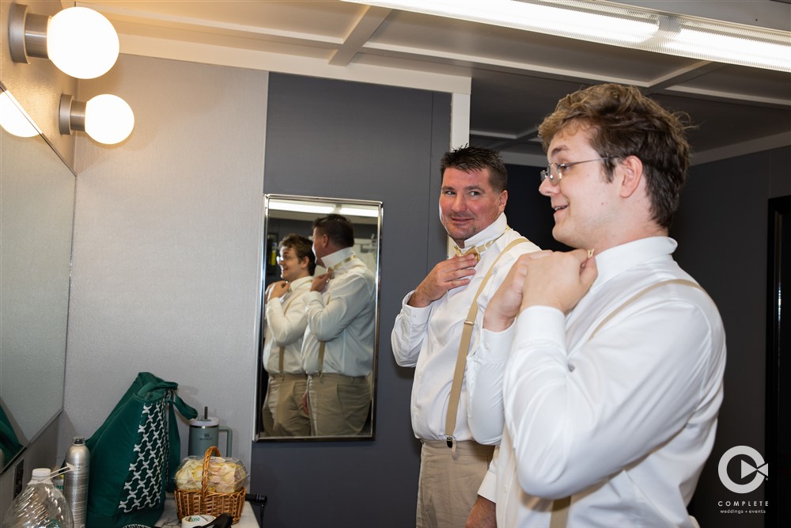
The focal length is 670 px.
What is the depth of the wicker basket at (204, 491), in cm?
232.8
